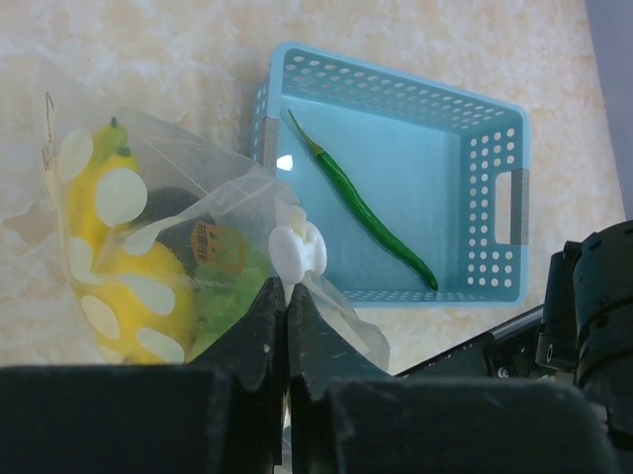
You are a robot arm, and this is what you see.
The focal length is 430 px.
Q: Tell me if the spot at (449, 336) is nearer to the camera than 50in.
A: Yes
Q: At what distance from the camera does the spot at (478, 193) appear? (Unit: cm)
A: 50.6
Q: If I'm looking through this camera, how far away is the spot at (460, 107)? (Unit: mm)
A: 451
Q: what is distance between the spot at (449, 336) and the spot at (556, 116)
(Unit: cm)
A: 35.8
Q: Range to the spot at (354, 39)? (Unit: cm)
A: 46.9
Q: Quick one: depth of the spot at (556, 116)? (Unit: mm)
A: 626
